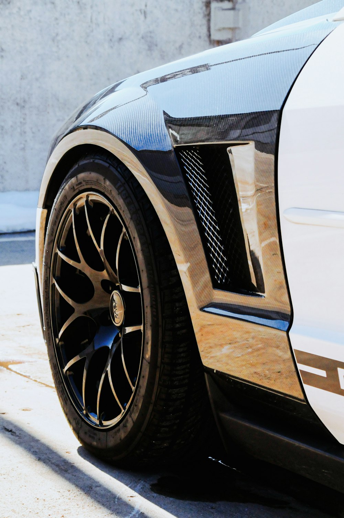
Measure the black mesh grille insert at [217, 213] to the black tire at [164, 331], straight line. Round it. Approx. 0.3 m.
how long is the thing, the black mesh grille insert
Round it. Approx. 0.3 m.
Can u tell how long the multi-spoke rim is
Round it. Approx. 0.5 m.
Tell me if the black tire would slide into a 0.18 m opening without touching the sides. No.
The black tire — how long is it? Round it. Approx. 0.7 m.
